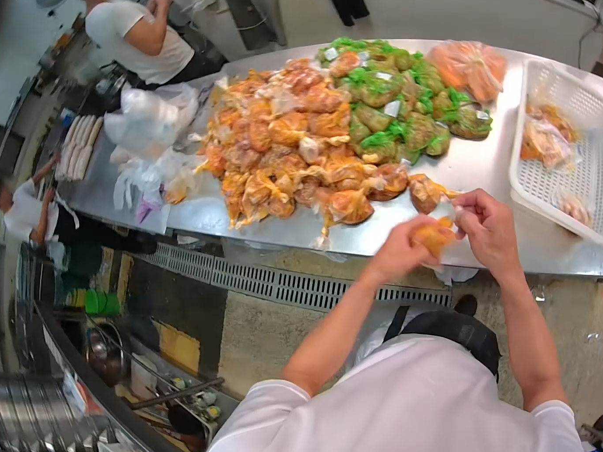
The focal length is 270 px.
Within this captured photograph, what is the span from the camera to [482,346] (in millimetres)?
417

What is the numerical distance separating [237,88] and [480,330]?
0.889m

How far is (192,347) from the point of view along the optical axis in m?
1.704

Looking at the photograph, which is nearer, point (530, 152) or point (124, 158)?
point (530, 152)

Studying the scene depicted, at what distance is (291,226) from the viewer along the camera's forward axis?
66.4cm

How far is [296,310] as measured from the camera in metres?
1.497

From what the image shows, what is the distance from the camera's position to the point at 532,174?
0.461 meters

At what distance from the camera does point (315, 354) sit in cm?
38.7

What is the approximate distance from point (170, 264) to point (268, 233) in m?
1.607

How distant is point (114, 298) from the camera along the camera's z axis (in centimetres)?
194.8

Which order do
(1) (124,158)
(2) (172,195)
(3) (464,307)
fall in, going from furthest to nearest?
1. (3) (464,307)
2. (1) (124,158)
3. (2) (172,195)

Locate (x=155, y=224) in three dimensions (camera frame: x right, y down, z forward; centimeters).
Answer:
(-53.9, -0.4, 88.9)

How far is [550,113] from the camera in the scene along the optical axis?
0.437 meters

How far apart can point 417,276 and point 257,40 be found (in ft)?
5.381

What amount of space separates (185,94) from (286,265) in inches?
43.13

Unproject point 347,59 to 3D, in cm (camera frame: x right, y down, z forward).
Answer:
(11.1, -43.0, 59.1)

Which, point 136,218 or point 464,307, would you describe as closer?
point 136,218

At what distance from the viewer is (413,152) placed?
556mm

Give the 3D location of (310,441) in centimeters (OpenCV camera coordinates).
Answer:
(0.3, 19.5, 18.7)

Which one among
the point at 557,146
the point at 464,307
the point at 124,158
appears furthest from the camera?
the point at 464,307

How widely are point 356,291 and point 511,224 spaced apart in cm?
24.7

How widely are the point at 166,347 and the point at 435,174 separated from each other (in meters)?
2.095
